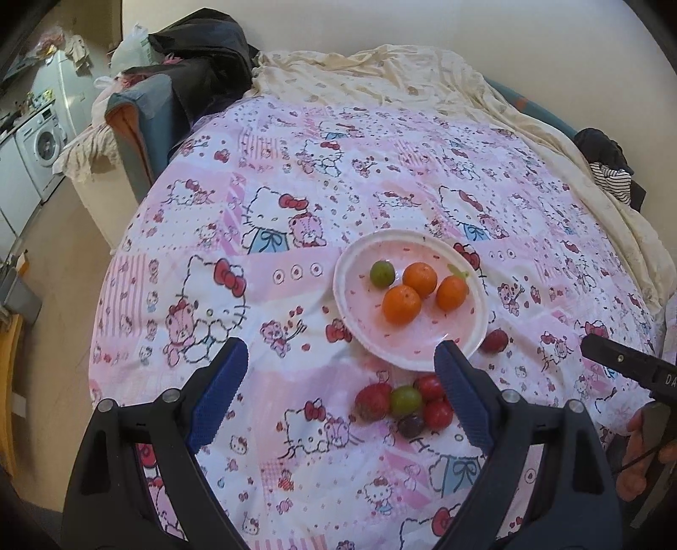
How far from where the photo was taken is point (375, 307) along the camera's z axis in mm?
305

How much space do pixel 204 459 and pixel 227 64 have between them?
46.25 inches

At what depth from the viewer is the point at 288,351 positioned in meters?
0.246

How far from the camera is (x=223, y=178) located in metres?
0.359

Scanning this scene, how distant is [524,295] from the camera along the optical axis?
1.066 feet

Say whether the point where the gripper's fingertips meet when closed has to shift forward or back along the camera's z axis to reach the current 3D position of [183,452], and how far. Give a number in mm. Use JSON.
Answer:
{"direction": "back", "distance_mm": 86}

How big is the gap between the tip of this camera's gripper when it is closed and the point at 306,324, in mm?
145

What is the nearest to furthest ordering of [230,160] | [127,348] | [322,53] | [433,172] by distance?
1. [127,348]
2. [230,160]
3. [433,172]
4. [322,53]

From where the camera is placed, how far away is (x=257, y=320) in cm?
27.2

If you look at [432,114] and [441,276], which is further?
[432,114]

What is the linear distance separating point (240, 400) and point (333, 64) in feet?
4.760

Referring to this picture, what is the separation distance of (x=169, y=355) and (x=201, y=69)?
2.667 ft

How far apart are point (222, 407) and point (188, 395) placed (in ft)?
0.052

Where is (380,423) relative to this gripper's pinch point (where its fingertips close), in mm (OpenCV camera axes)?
(39, 111, 88)

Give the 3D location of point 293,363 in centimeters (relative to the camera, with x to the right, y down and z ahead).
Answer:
(-4.4, 8.7, 23.4)

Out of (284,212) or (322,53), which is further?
(322,53)

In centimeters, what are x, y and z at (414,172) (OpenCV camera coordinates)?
(14.8, -19.6, 47.7)

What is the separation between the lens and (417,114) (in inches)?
29.95

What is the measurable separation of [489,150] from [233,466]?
899 mm

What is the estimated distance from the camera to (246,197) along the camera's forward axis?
0.358 metres

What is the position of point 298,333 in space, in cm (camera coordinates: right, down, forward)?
(-4.4, 6.5, 26.6)

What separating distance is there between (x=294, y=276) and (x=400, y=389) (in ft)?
0.563

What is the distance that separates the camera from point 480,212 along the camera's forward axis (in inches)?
16.53

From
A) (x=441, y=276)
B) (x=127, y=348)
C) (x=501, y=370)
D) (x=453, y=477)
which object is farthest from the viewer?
(x=441, y=276)

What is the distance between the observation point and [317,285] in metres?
0.296

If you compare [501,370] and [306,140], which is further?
[306,140]

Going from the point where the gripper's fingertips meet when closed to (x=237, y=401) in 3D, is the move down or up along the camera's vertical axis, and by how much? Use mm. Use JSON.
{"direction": "down", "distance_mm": 81}
